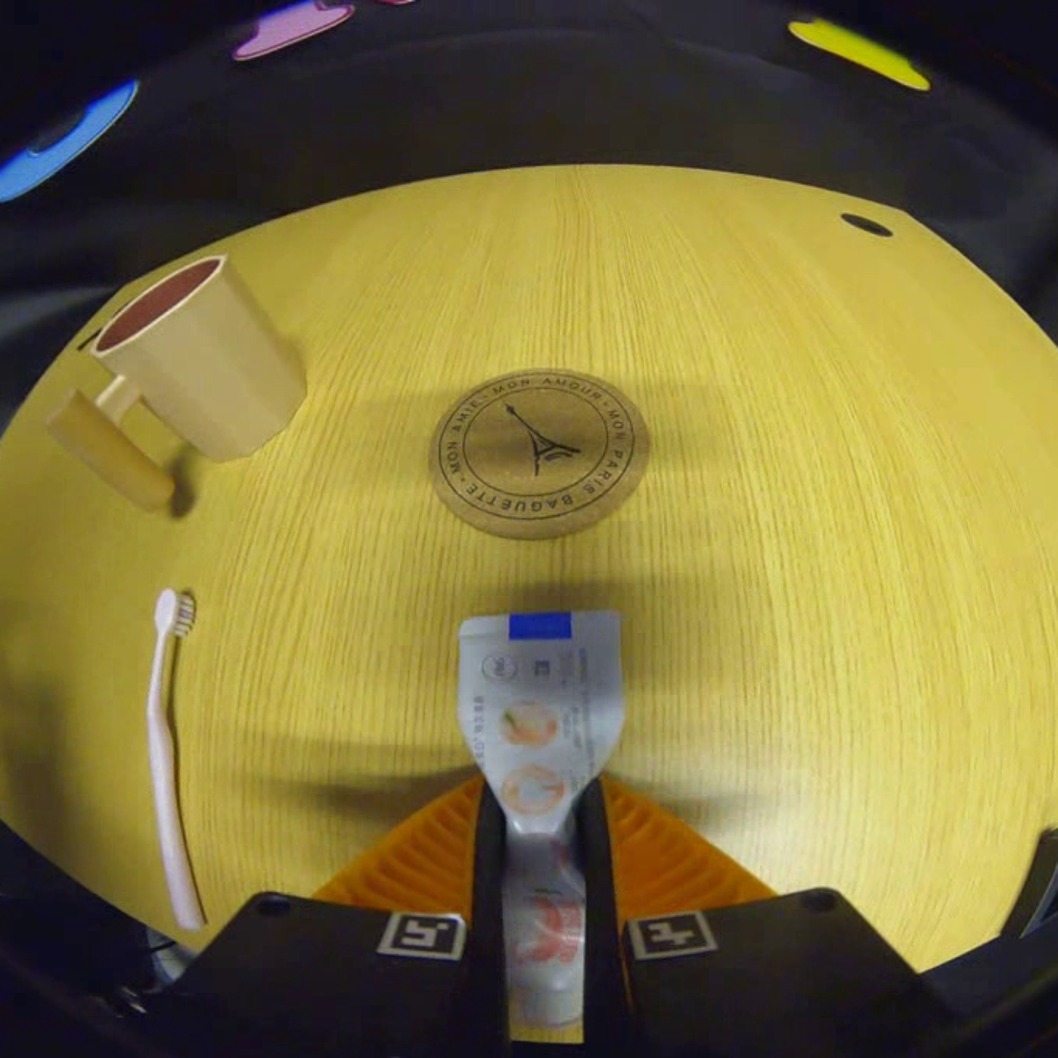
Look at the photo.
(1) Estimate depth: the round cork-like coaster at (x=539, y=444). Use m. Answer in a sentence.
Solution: Looking through the camera, the round cork-like coaster at (x=539, y=444) is about 0.21 m away.
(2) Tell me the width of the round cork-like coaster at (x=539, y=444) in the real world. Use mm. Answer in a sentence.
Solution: The width across the round cork-like coaster at (x=539, y=444) works out to 94 mm.
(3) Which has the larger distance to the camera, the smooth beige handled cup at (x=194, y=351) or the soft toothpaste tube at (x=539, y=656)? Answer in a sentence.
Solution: Between the smooth beige handled cup at (x=194, y=351) and the soft toothpaste tube at (x=539, y=656), the object deeper in the scene is the smooth beige handled cup.
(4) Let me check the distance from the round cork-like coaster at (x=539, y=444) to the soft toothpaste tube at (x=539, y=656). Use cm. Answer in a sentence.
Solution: The straight-line distance between the round cork-like coaster at (x=539, y=444) and the soft toothpaste tube at (x=539, y=656) is 12 cm.
